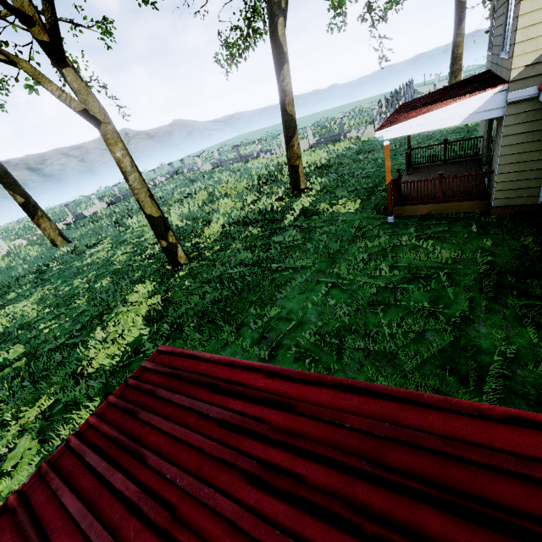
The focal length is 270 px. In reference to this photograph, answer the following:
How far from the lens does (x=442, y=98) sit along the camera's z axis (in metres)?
8.89

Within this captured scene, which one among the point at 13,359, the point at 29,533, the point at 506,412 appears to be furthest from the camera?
the point at 13,359

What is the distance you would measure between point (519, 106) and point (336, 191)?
807 cm

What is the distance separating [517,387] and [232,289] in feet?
23.7

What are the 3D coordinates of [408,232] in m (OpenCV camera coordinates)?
(4.61, -1.29, 9.08)

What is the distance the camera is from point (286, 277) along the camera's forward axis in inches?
348

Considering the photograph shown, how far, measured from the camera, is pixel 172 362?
2.16 metres

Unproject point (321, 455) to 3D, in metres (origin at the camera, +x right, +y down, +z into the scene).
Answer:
(0.21, 0.77, 1.13)

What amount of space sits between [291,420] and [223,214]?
1582 centimetres

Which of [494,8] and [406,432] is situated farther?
[494,8]

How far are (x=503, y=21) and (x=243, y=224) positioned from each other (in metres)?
11.3

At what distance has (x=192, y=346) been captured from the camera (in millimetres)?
7234

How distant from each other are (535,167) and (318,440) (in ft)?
32.4

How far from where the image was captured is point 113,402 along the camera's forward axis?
198cm

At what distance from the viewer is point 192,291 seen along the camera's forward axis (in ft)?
31.3

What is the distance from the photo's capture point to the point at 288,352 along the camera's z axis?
20.2 feet

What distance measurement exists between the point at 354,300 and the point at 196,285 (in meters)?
5.62

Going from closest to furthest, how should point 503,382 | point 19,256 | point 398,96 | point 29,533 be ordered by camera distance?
point 29,533 < point 503,382 < point 19,256 < point 398,96

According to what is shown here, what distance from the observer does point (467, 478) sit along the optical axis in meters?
0.91

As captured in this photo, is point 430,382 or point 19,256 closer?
point 430,382

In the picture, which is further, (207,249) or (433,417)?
(207,249)

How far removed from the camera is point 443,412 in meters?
1.10

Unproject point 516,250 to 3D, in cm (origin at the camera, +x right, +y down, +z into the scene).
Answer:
(607, -51, 671)
